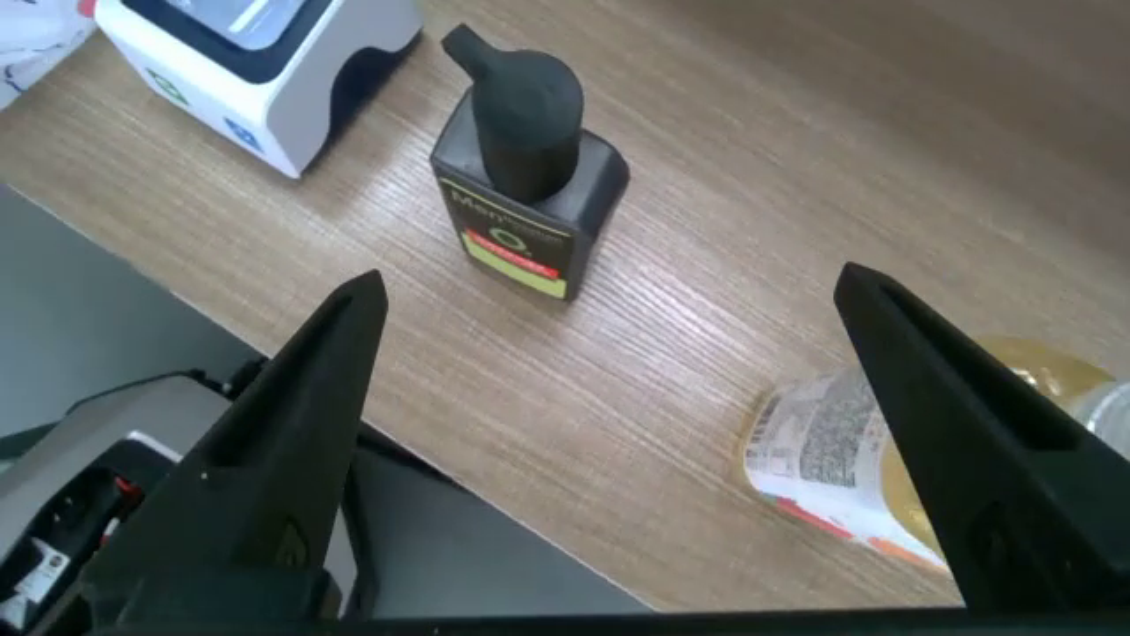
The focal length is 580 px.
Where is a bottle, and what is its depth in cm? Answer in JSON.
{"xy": [532, 175], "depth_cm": 17.2}
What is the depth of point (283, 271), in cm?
28.2
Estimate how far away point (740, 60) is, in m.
0.313
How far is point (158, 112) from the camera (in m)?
0.295
